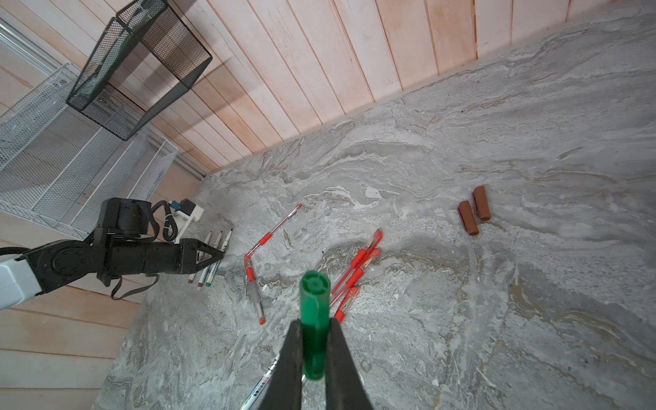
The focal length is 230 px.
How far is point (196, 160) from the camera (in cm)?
87.2
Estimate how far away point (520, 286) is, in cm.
23.2
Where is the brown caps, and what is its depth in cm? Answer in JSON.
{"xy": [468, 217], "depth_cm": 28.0}
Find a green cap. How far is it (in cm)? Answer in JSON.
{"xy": [314, 308], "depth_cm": 8.1}
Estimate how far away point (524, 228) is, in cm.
25.3
